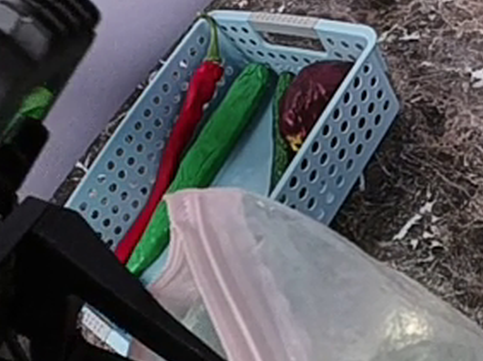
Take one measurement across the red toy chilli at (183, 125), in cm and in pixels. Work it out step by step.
True span: about 20.3 cm
Edge pixels: (141, 237), (217, 37)
Apparent span = sqrt((217 - 141)^2 + (237 - 37)^2) = 214 px
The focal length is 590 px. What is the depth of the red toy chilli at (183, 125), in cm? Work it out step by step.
Distance = focal length * true span / apparent span = 590 * 20.3 / 214 = 56.0 cm
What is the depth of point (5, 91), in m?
0.083
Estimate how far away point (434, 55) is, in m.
0.482
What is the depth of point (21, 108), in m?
0.092
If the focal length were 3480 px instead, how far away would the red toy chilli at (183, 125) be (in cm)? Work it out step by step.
Distance = focal length * true span / apparent span = 3480 * 20.3 / 214 = 330.1 cm
